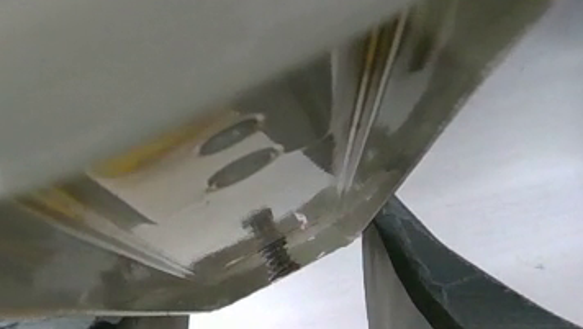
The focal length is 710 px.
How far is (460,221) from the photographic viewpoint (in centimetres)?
23.0

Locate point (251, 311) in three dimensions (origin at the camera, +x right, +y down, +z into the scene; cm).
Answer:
(-1.3, 4.8, 23.8)

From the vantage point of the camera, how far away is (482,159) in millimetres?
220

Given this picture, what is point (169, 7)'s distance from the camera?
45 millimetres

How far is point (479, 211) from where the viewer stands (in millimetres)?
229

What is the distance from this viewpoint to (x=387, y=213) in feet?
0.405

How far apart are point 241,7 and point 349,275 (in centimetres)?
19.7

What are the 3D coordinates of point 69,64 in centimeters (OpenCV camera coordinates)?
(-1.4, -0.6, 4.5)

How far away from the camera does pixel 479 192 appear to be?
0.226m

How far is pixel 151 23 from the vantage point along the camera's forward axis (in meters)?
0.045

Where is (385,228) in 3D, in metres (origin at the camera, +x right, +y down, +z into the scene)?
(0.016, 0.010, 0.119)

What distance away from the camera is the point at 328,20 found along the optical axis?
0.149 feet

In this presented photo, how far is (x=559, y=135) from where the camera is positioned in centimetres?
21.9
